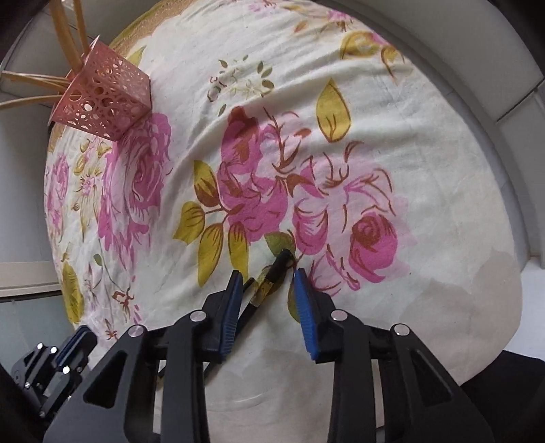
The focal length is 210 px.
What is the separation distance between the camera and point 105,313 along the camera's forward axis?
0.18m

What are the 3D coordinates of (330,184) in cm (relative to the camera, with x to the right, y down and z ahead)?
(3.7, -2.5, 12.3)

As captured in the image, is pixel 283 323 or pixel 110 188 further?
pixel 110 188

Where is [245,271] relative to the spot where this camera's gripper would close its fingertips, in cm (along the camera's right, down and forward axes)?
(-1.6, -0.7, 0.7)

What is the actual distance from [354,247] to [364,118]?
8.5 cm

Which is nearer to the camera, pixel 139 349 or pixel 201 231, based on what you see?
pixel 139 349

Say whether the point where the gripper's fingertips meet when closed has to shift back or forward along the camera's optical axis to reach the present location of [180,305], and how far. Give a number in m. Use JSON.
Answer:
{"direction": "forward", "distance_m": 0.021}

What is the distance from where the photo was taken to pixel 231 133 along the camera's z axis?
0.470 feet

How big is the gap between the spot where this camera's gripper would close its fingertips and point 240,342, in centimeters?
5.3

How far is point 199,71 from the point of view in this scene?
0.16 m

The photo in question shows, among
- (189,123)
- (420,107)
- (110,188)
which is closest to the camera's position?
(420,107)

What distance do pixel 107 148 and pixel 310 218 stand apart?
0.859 feet

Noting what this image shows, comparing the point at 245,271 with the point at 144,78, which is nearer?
the point at 245,271

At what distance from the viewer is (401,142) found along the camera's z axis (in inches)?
4.27

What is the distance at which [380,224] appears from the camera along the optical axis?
0.371ft

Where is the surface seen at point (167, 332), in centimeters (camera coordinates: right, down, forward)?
(-4.1, 4.4, 7.1)

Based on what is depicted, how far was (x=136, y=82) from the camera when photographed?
156mm

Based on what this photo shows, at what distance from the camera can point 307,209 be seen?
0.13m

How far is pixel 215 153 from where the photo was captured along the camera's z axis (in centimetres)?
14.7

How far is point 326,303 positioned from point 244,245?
6.9cm

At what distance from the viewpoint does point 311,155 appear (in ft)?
0.42

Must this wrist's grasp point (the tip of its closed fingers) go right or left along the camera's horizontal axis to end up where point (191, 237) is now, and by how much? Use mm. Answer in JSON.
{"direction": "left", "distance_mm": 59}

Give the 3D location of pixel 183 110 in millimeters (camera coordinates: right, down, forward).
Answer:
(-79, -106, 161)

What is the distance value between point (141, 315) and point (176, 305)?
0.06m

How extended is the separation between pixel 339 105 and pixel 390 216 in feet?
0.27

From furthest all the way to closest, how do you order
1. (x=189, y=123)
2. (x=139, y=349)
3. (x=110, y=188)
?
(x=110, y=188)
(x=189, y=123)
(x=139, y=349)

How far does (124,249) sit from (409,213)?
241mm
